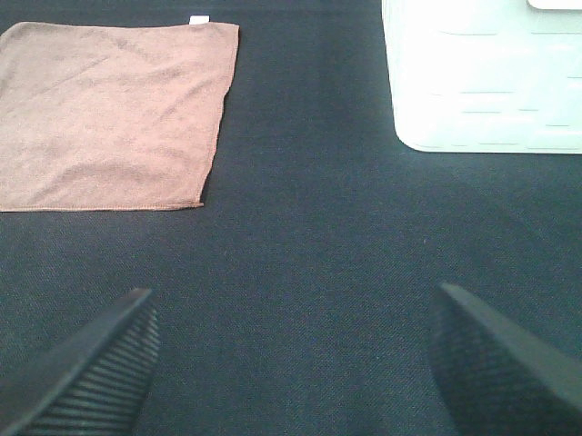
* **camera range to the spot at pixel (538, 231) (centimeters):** 41
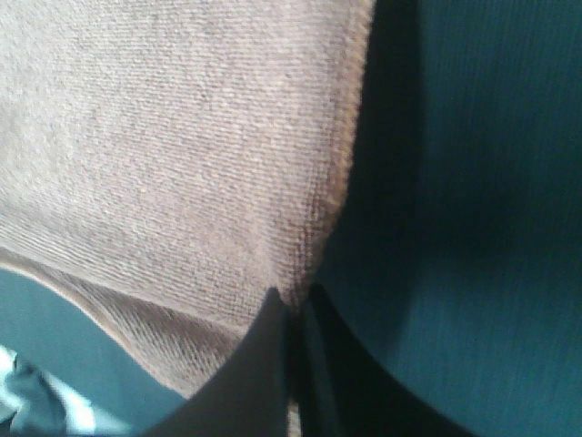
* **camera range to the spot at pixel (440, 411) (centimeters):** 13
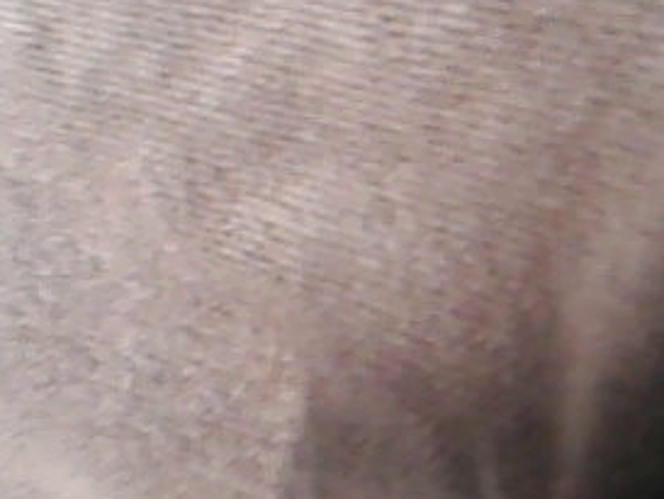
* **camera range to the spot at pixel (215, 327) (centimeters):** 13
